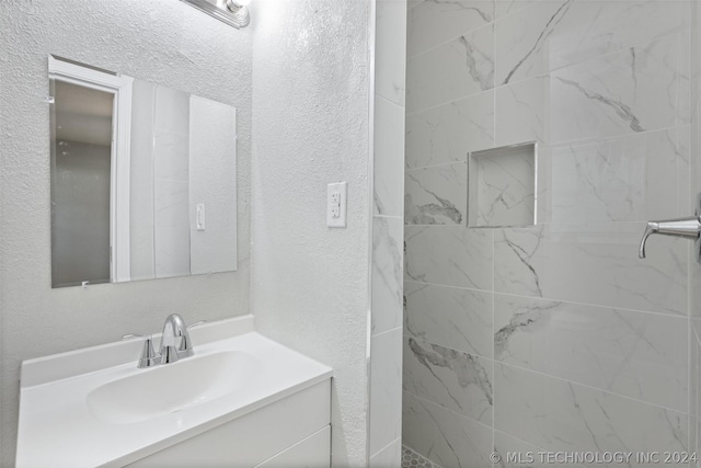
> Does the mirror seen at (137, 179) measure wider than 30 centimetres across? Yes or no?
Yes
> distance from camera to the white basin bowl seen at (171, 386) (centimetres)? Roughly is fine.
94 centimetres
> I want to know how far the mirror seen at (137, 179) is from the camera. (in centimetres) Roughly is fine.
101 centimetres
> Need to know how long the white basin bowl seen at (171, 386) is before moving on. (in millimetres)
418 millimetres
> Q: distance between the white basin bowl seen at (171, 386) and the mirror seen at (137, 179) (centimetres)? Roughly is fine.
52 centimetres
